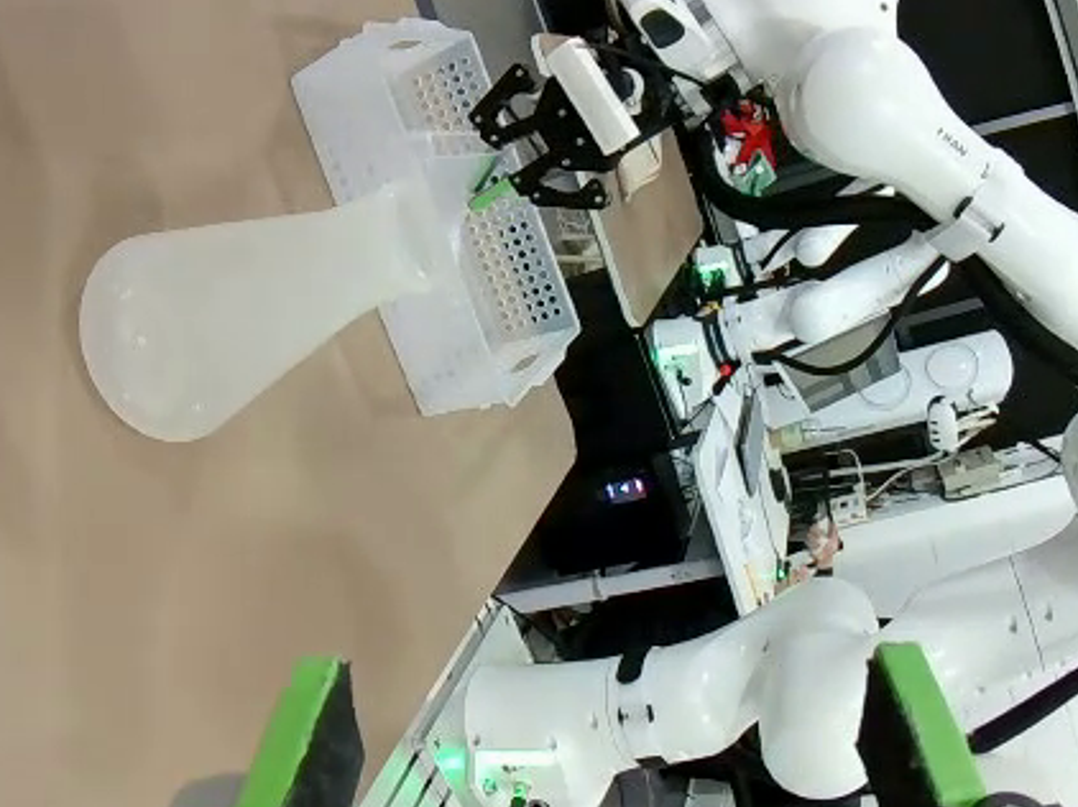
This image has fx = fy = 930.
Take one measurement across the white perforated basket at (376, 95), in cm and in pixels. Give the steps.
Real size ≈ 28.9 cm
Edges: (368, 26), (512, 401)
Size in pixels = √((512 − 368)² + (401 − 26)²) = 402 px
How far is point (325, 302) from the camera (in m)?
0.372
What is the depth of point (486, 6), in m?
3.776
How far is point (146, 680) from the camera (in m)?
0.365
